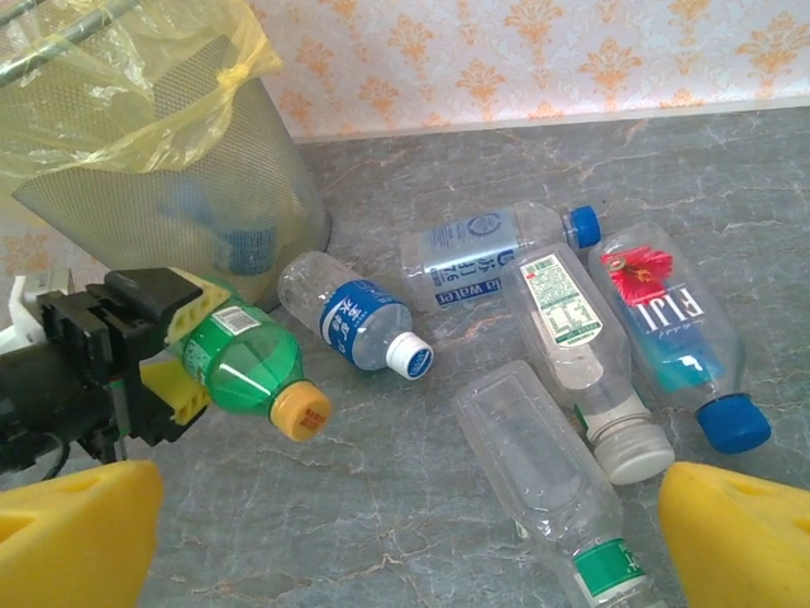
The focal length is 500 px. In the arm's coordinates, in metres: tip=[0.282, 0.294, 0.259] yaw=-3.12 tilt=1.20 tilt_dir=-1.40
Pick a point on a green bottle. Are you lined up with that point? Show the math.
Green bottle: pixel (247, 361)
Going straight down, the gripper lands: below the picture
Error right in the picture: about -0.134 m
Error up in the picture: about 0.120 m
Picture right, in the arm's axes = (cos(yaw), sin(yaw)) = (cos(-3.12), sin(-3.12)) = (-1.000, -0.022)
Picture up, in the arm's axes = (-sin(yaw), cos(yaw)) = (0.022, -1.000)
Move = error right * picture right + error up * picture up = -0.134 * (-1.000, -0.022) + 0.120 * (0.022, -1.000) = (0.137, -0.117) m
New position = tip + move = (0.282, 0.294) + (0.137, -0.117) = (0.419, 0.177) m
Length of the move = sqrt(0.137^2 + (-0.117)^2) = 0.180 m
Lined up (within 0.02 m)? 0.180 >= 0.02, so no
